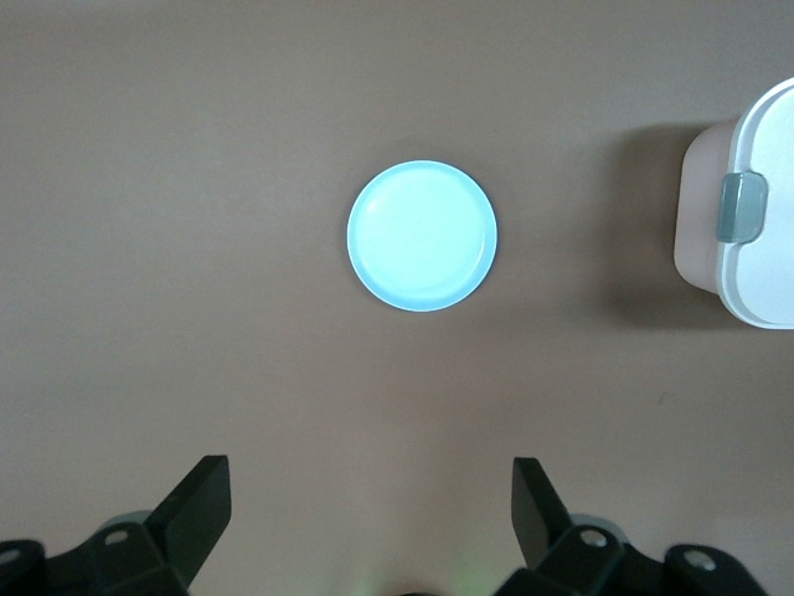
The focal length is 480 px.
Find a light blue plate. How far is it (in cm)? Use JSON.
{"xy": [422, 234], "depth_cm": 60.9}
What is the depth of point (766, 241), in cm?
45.5
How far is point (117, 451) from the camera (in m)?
0.681
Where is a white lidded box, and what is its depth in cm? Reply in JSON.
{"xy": [756, 224], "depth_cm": 44.9}
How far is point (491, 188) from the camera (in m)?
0.602
